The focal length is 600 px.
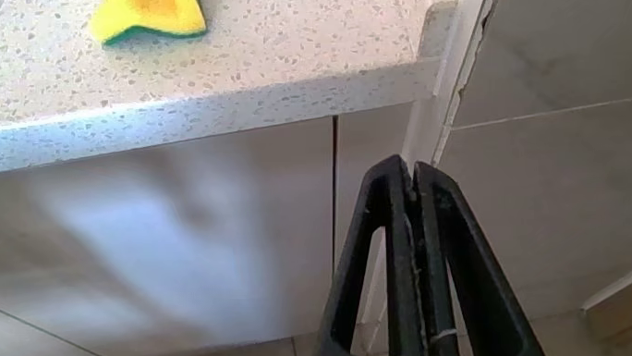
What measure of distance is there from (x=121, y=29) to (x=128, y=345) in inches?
30.33

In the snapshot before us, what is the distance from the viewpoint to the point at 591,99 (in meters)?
0.366

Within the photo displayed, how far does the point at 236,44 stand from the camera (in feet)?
1.082

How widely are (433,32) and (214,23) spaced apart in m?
0.121

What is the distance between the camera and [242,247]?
2.078ft

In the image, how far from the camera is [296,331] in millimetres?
1123

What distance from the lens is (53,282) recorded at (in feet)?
2.061

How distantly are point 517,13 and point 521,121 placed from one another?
0.120m

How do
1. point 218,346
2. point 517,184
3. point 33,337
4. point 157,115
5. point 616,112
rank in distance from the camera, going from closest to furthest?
1. point 157,115
2. point 616,112
3. point 517,184
4. point 33,337
5. point 218,346

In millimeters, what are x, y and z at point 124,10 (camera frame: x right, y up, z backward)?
(-99, 87, -317)

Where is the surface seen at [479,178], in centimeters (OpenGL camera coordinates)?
(12.7, 0.0, -45.7)

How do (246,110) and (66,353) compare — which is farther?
(66,353)

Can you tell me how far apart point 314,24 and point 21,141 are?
0.169m

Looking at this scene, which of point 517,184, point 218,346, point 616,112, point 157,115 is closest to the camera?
point 157,115

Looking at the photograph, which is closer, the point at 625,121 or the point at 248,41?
the point at 248,41

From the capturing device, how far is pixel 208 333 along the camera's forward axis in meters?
0.999

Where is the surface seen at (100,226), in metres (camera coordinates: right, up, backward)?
(-0.182, -0.041, -0.510)

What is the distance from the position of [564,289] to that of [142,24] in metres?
0.890

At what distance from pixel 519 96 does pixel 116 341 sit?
30.90 inches

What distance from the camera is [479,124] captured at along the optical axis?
0.369m

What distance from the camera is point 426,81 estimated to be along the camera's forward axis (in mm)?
339

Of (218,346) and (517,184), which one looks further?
(218,346)

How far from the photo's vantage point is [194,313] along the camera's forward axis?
2.797 feet
